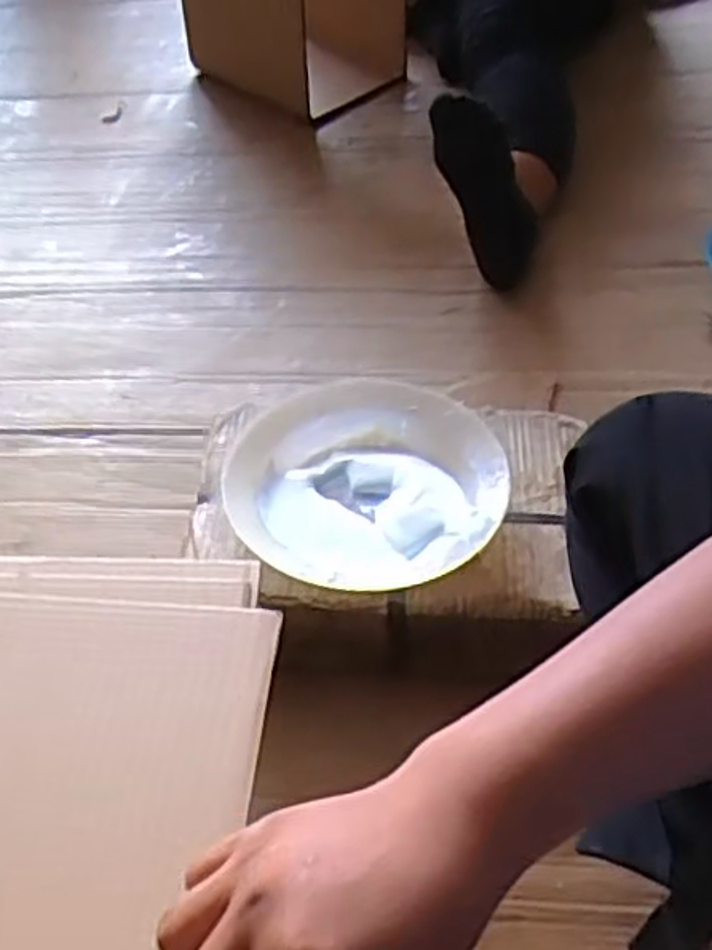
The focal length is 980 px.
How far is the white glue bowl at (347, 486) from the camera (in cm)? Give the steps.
Endpoints: (219, 486), (510, 486)
Actual span ≈ 23.2 cm
Span in pixels = 510 - 219 = 291 px
Depth = focal length * actual span / span in pixels = 980 * 23.2 / 291 = 78.1 cm
